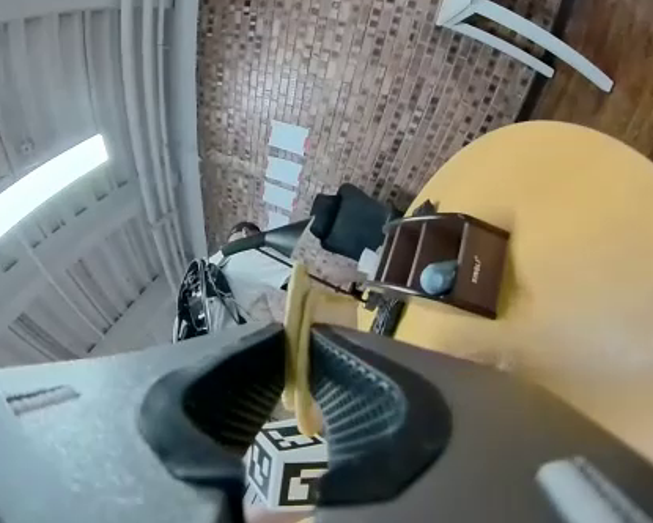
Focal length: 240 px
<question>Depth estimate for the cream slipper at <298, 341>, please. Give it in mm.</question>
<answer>roughly 109 mm</answer>
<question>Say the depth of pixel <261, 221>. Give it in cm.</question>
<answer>roughly 224.5 cm</answer>
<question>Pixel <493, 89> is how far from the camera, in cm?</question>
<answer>roughly 101.9 cm</answer>
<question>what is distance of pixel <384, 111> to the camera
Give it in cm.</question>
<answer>roughly 128.8 cm</answer>
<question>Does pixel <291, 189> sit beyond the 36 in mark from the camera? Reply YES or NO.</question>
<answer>YES</answer>
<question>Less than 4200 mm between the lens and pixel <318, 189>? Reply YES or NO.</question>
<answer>YES</answer>
